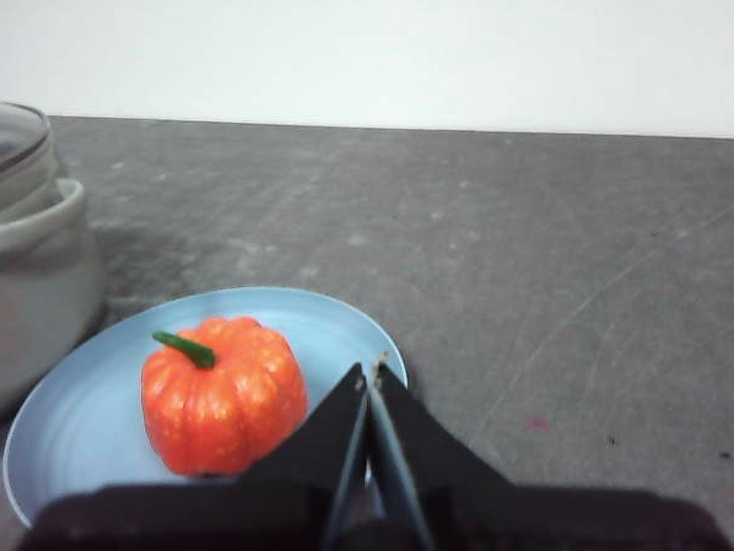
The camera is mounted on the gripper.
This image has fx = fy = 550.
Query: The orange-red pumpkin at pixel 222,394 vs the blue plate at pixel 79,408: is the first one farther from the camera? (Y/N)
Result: N
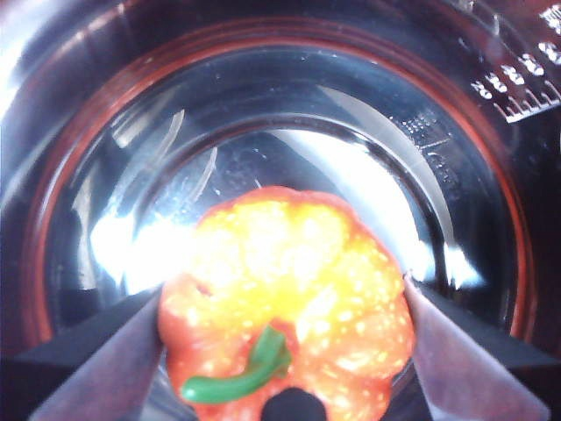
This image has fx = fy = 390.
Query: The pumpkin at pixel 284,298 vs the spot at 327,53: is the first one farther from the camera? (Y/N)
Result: N
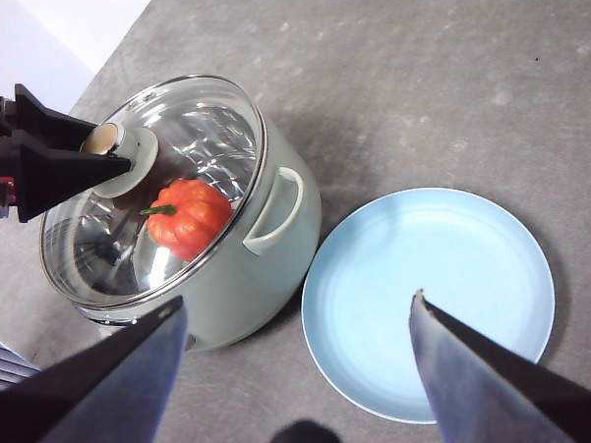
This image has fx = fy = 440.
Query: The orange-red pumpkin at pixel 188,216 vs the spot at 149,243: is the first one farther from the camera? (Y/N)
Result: N
